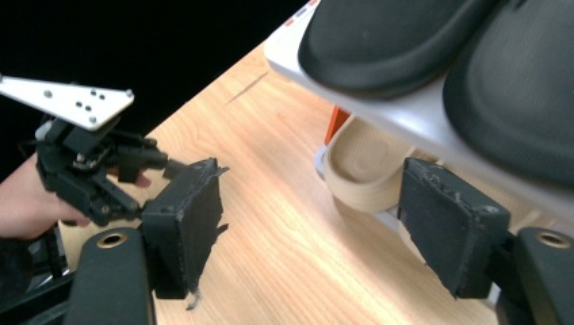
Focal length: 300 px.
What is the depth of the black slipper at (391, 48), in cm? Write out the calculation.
Physical span ≈ 9.4 cm
Edges: (299, 48), (459, 48)
Apparent span = 459 − 299 = 160 px
Depth = focal length × physical span / apparent span = 300 × 9.4 / 160 = 17.6 cm
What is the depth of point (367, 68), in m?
0.17
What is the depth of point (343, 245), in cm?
29.3
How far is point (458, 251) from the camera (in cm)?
7.2
